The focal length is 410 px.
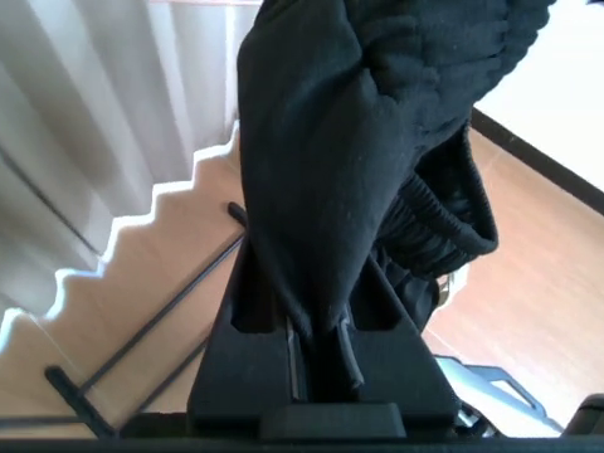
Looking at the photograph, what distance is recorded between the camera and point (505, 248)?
5.040ft

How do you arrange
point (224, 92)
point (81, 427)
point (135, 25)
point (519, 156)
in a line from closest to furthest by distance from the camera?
point (135, 25) → point (81, 427) → point (224, 92) → point (519, 156)

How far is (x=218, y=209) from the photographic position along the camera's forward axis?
1482 mm

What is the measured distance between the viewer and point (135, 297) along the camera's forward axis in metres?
1.308

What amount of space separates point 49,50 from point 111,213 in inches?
26.18

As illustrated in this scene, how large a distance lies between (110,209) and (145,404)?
63.6 centimetres

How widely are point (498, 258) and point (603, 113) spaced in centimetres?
57.2

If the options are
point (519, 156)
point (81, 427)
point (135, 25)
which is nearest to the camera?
point (135, 25)

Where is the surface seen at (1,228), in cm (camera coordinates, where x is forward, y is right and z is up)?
(94.1, -74.1, -0.5)

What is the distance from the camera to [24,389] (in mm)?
1149

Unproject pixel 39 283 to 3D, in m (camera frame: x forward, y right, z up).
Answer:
(1.181, -0.805, -0.176)

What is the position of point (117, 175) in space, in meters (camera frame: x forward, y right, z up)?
(1.182, -0.556, 0.154)

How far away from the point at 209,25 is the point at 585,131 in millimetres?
1318

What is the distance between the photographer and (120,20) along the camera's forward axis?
87.4 centimetres

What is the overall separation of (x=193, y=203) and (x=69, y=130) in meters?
0.575

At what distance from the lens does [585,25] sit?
1295 mm

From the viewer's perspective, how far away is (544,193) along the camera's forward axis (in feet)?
5.476

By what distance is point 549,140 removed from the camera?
63.95 inches

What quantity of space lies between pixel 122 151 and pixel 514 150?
4.878 feet

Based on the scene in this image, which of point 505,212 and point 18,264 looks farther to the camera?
point 505,212

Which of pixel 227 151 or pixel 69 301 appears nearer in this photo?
pixel 69 301

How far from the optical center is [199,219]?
1456 millimetres
